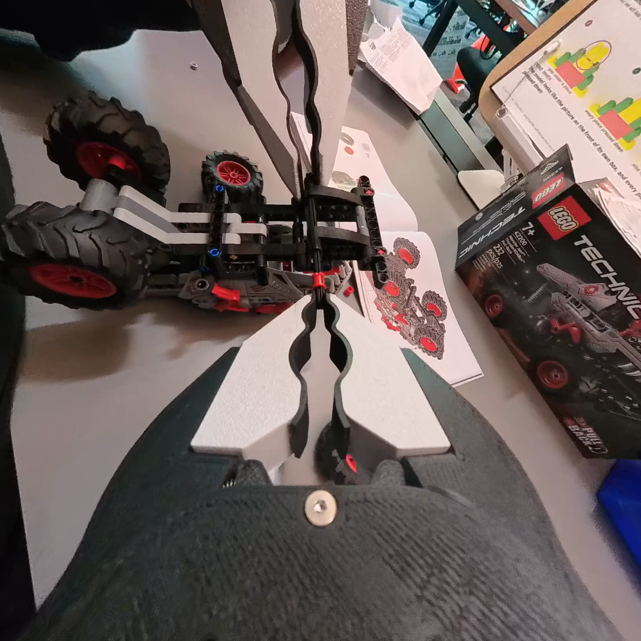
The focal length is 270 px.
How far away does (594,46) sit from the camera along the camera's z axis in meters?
0.319

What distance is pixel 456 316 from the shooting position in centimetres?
32.4

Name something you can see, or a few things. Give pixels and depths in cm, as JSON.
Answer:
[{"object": "open instruction booklet", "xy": [426, 312], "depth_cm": 30.6}, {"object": "red bush", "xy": [318, 279], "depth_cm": 14.2}]

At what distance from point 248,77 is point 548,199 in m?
0.291

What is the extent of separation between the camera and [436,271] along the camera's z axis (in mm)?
328

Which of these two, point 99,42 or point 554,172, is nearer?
point 99,42

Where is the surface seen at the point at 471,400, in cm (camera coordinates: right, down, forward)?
(15.7, 8.3, 28.0)

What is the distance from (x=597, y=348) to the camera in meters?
0.266

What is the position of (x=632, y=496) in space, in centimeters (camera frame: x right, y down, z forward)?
(30.1, 16.9, 25.9)

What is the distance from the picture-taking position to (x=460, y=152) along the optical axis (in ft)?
1.698

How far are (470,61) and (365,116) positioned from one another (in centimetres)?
202.2

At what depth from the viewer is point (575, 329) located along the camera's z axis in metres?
0.275

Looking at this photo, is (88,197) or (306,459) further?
(306,459)

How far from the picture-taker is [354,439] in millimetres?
70

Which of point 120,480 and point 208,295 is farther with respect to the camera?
point 208,295

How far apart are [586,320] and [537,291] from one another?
0.049m

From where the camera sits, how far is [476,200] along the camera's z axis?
45.6 centimetres

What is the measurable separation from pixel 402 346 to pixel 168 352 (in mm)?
208
